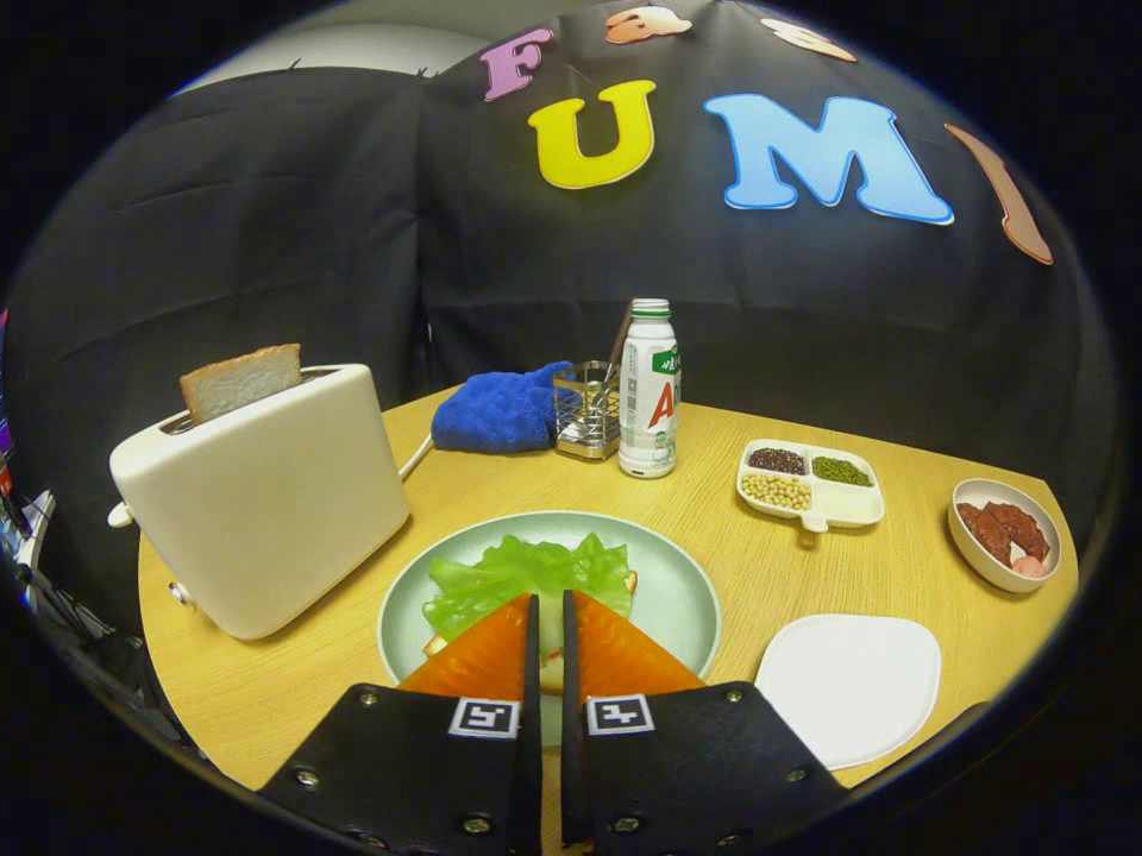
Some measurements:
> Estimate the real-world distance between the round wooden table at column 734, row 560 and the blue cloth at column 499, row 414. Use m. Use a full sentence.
The Euclidean distance from the round wooden table at column 734, row 560 to the blue cloth at column 499, row 414 measures 0.353 m.
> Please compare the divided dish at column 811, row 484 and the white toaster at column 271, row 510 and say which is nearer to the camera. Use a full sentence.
Between the divided dish at column 811, row 484 and the white toaster at column 271, row 510, the one that comes first in depth is the white toaster.
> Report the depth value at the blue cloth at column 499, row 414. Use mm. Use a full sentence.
Seen from the camera, the blue cloth at column 499, row 414 lies at a depth of 510 mm.
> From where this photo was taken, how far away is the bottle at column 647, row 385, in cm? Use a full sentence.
The bottle at column 647, row 385 is at a depth of 37.5 cm.
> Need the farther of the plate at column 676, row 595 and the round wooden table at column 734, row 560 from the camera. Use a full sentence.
Measured from the camera, the farther of the plate at column 676, row 595 and the round wooden table at column 734, row 560 is the round wooden table.
